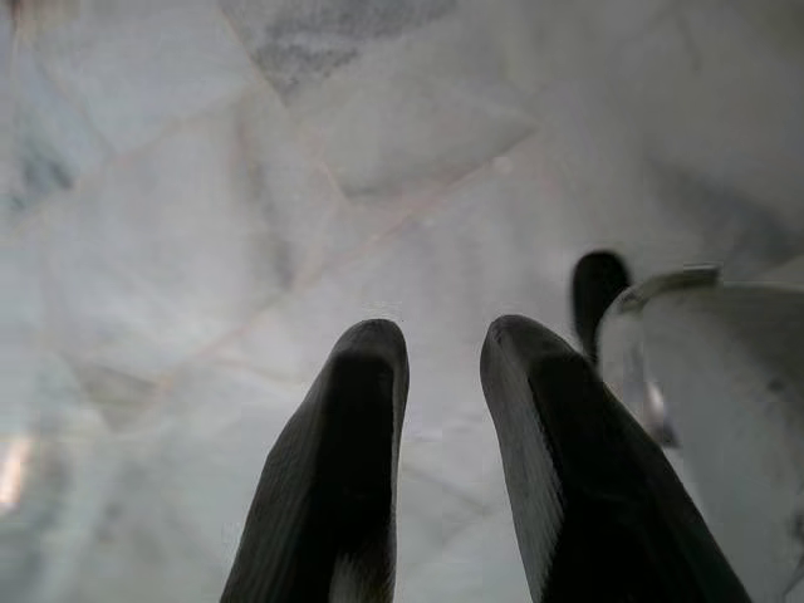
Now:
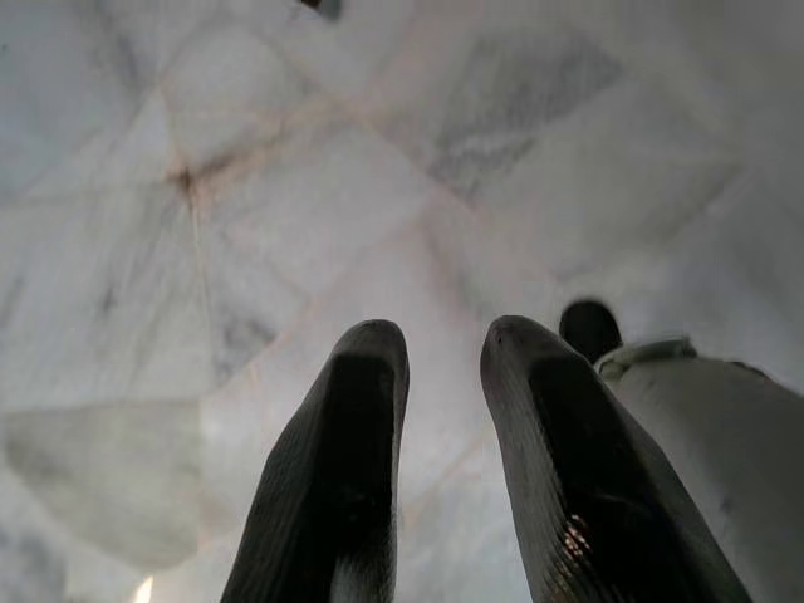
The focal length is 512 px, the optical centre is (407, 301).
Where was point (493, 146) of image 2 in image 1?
[319, 47]
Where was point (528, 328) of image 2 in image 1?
on the gripper
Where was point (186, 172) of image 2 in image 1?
out of view
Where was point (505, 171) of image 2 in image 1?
[324, 76]
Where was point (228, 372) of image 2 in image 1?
[20, 207]
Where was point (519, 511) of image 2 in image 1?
on the gripper
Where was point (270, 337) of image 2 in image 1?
[68, 183]
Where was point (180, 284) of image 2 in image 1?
out of view
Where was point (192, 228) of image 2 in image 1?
[14, 51]
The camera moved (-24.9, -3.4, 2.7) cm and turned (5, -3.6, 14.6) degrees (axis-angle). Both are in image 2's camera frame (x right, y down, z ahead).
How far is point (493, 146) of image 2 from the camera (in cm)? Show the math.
Match in image 1: (319, 47)
Lens distortion: small
Corrected for the turn = (319, 47) rotated by (-5, 3.6, -14.6) degrees = (301, 127)
Parallax in x = 301 − 493 = -192 px
Pixels from centre = 301 − 407 = -106 px
Depth = (focal length × move right − pixels from centre × move ahead) / parallax = (512 × (-24.9) − (-106) × 2.7) / (-192) = (-12748.8 − (-286.2)) / (-192) = -12462.6 / (-192) = 64.9 cm
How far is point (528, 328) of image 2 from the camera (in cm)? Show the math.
Match in image 1: it moves with the camera, so can't triangulate
Depth by eye ≈ 9.1 cm
